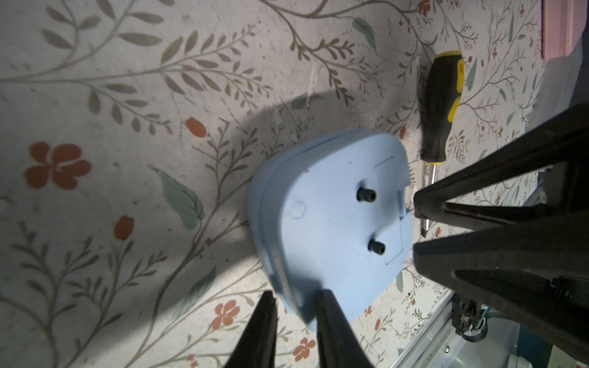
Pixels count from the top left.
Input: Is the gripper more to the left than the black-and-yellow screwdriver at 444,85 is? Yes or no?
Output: yes
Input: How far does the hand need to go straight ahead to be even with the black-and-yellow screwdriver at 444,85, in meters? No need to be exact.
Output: about 0.11 meters
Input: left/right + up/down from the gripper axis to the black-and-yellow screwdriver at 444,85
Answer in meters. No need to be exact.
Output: right 0.12 meters, up 0.08 meters
